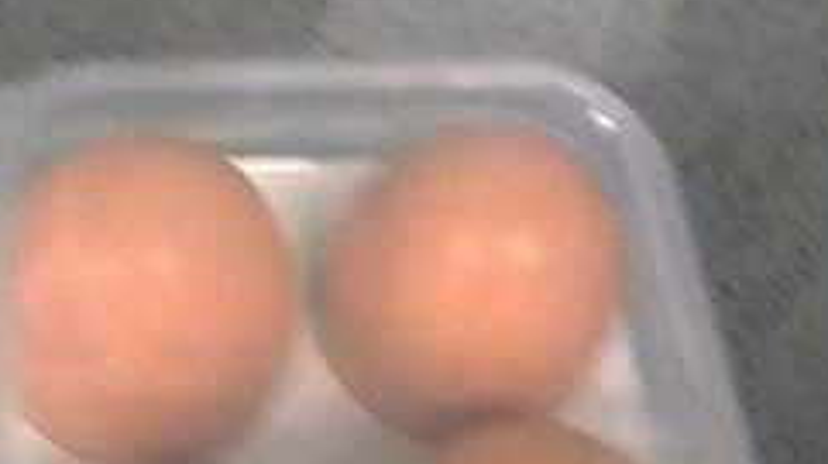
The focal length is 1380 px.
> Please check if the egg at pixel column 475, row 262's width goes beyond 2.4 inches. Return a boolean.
False
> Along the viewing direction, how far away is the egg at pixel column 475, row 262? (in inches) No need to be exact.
7
